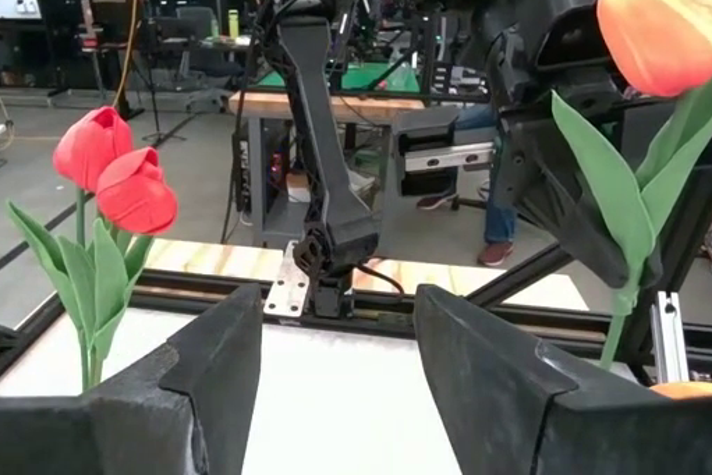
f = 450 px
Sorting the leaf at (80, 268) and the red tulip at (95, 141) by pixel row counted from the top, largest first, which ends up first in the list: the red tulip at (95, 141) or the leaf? the leaf
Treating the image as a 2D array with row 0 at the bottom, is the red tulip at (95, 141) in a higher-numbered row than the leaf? yes
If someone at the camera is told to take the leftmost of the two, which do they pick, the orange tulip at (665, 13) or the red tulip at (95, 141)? the red tulip
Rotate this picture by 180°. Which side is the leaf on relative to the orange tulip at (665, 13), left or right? right
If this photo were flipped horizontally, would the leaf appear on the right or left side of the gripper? right
